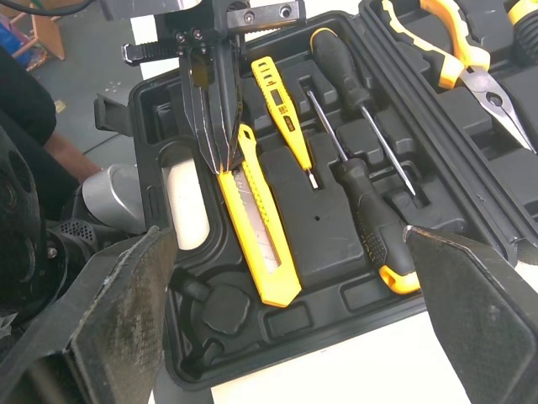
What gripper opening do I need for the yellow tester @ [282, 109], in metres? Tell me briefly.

The true width of the yellow tester @ [282, 109] is 0.016 m.

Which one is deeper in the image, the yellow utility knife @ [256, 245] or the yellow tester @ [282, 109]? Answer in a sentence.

For the yellow tester @ [282, 109] versus the yellow utility knife @ [256, 245], the deeper object is the yellow tester.

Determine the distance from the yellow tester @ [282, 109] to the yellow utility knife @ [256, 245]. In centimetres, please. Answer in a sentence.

In the real scene, the yellow tester @ [282, 109] and the yellow utility knife @ [256, 245] are separated by 10.2 cm, point to point.

